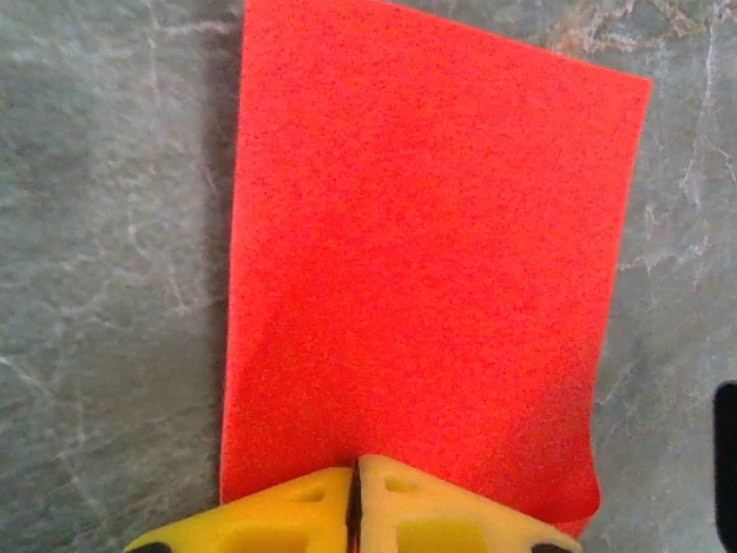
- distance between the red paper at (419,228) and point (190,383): 4.3cm
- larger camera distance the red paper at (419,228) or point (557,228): point (557,228)
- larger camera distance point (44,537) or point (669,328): point (669,328)
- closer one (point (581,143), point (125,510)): point (125,510)
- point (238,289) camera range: 7.4cm
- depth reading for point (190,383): 7.3cm
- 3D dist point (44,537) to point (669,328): 15.8cm
